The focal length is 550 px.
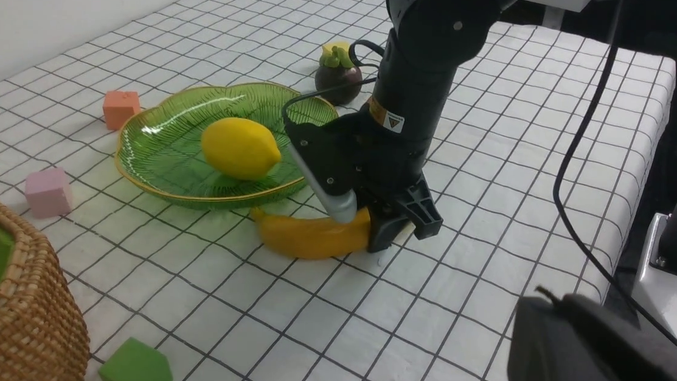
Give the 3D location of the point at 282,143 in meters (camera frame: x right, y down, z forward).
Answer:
(-0.067, -0.056, 0.661)

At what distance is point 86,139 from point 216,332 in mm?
340

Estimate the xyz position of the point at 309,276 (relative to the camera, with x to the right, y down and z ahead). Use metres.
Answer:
(-0.027, 0.078, 0.502)

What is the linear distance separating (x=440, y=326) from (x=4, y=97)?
63.8 centimetres

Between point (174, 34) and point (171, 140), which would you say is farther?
point (174, 34)

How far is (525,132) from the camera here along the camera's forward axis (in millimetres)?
689

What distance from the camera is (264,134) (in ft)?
1.944

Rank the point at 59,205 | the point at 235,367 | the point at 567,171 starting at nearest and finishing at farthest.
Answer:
the point at 235,367
the point at 59,205
the point at 567,171

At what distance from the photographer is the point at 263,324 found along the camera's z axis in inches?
18.08

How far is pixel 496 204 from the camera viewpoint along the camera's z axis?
584mm

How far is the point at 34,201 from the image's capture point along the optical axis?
541mm

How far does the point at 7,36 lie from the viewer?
0.764 metres

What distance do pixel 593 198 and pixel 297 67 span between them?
44.2 centimetres

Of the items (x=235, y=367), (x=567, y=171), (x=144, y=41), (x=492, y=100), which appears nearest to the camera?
(x=235, y=367)

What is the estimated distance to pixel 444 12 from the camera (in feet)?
1.191

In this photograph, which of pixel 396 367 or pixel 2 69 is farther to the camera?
pixel 2 69

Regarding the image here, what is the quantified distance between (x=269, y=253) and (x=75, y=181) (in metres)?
0.244

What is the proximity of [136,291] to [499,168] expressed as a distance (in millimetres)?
406

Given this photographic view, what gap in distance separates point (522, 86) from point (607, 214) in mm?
268

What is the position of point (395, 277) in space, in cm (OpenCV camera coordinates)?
(5.2, 8.0, 50.3)

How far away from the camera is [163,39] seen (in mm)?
874

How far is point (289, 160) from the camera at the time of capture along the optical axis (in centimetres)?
63.7

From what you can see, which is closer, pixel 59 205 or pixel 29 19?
pixel 59 205
